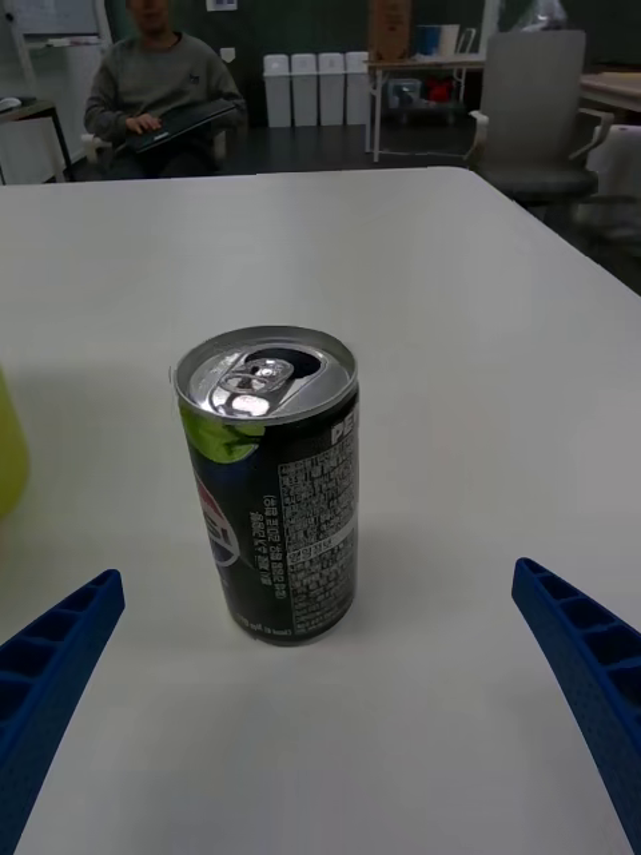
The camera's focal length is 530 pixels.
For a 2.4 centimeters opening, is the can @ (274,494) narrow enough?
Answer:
nope
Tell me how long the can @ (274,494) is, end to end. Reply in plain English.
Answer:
around 11.5 centimeters
